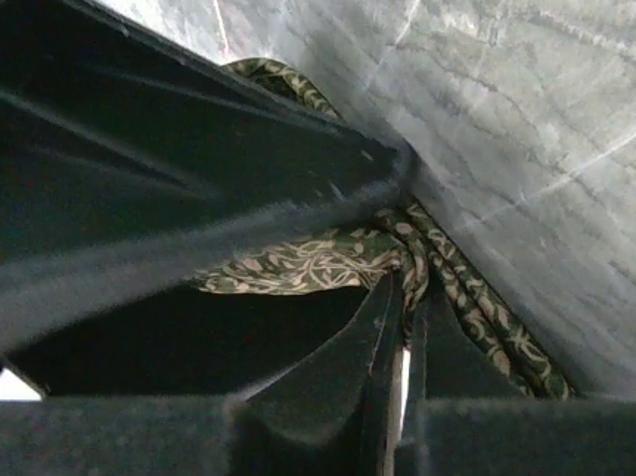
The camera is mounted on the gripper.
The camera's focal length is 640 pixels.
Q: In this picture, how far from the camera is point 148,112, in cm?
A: 12.9 cm.
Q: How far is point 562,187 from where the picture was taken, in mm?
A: Somewhere near 87 mm.
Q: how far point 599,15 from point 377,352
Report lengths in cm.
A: It comes to 5.7 cm.
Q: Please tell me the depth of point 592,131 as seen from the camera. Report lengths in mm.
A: I'd say 75 mm.
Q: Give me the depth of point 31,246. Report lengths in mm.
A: Estimated at 114 mm.
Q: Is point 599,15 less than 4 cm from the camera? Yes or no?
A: No.
